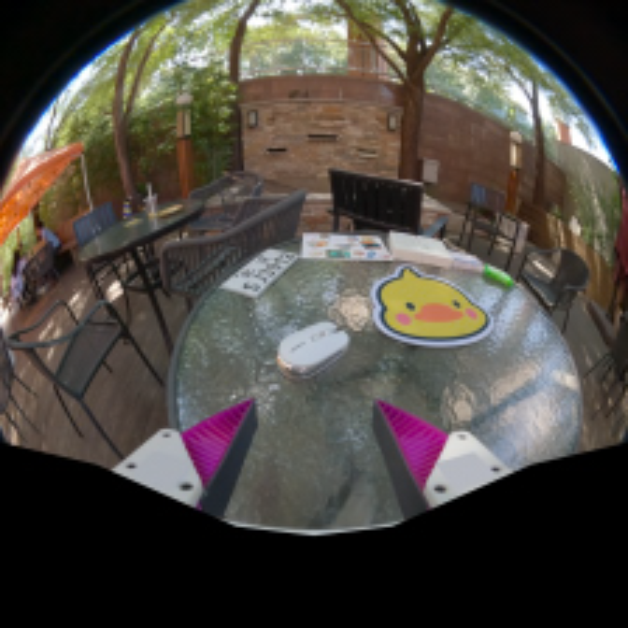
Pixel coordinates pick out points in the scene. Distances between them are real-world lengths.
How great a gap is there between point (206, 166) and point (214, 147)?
33.1 centimetres

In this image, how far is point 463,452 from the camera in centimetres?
7.9

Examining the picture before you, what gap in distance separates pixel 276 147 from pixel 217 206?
2037mm

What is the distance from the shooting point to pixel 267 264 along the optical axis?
50.2cm

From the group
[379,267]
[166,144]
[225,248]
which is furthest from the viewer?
[166,144]

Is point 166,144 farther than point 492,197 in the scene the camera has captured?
Yes

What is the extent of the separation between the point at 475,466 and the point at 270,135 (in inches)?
168.77

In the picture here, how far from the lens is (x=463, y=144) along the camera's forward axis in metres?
3.119

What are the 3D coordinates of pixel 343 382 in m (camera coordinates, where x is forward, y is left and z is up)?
(0.285, -0.035, -0.083)

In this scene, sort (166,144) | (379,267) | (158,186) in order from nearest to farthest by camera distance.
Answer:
1. (379,267)
2. (166,144)
3. (158,186)

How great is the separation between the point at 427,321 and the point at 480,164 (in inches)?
207.44

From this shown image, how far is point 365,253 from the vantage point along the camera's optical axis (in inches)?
22.00

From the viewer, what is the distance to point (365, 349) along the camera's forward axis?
0.328 meters

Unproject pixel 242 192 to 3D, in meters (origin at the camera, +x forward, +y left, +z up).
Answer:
(2.280, 0.756, 1.275)

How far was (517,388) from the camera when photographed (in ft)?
0.834

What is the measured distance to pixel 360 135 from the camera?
3143 mm

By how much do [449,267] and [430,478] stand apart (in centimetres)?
56.9

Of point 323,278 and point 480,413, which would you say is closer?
point 480,413

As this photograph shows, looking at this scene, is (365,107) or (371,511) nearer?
(371,511)

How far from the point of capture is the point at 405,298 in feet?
1.377

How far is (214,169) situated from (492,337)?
379.1 centimetres

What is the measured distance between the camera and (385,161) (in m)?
3.415

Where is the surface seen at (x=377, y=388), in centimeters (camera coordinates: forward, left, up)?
(27.8, -7.5, -9.0)
